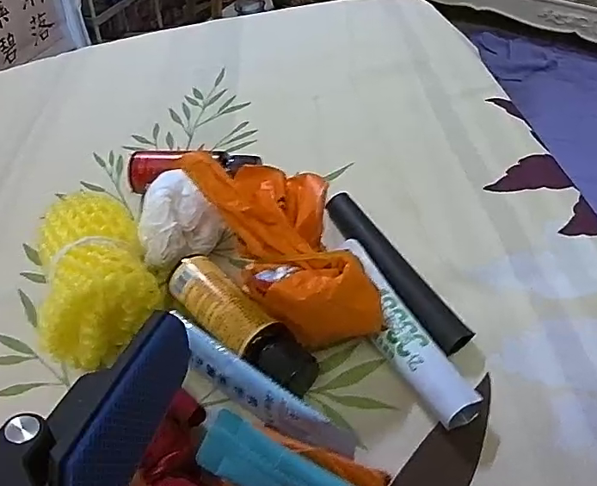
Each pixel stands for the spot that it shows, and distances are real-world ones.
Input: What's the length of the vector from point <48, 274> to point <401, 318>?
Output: The distance separating point <48, 274> and point <401, 318> is roughly 5.6 in.
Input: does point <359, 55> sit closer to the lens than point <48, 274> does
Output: Nope
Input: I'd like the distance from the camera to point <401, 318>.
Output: In camera coordinates, point <401, 318> has a depth of 7.7 in.
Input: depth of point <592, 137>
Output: Looking through the camera, point <592, 137> is about 45.7 in away.
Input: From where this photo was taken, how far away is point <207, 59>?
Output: Looking through the camera, point <207, 59> is about 15.0 in away.
